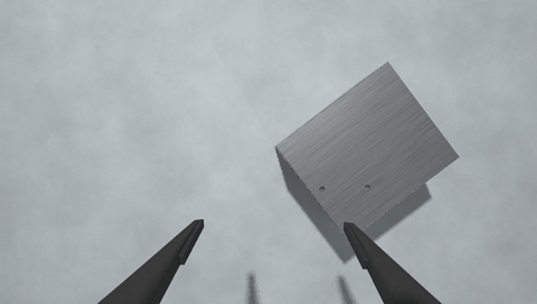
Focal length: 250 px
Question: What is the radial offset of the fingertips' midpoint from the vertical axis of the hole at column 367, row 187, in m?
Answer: around 0.07 m

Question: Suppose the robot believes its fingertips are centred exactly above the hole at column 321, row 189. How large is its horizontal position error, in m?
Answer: around 0.04 m

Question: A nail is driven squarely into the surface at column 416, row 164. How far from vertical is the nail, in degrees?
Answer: around 0 deg

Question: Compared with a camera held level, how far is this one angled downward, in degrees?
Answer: around 89 deg

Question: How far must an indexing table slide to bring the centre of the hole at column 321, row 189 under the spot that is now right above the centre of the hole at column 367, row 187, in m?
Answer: around 0.03 m

